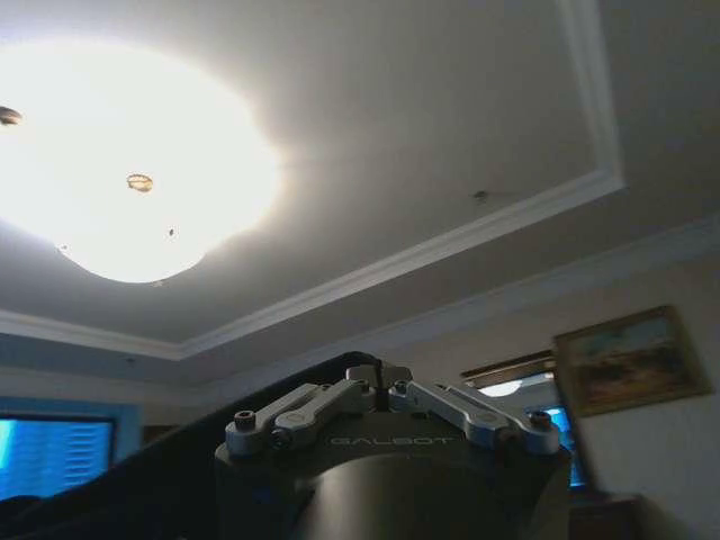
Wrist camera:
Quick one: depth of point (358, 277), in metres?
Maybe 2.828m.

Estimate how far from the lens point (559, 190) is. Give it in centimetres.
Roughly 224.1cm from the viewpoint.

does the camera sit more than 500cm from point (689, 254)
No.

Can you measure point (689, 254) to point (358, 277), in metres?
Around 1.988m.

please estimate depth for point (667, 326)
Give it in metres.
Somewhere near 2.558m.

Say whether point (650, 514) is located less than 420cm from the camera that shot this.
Yes.

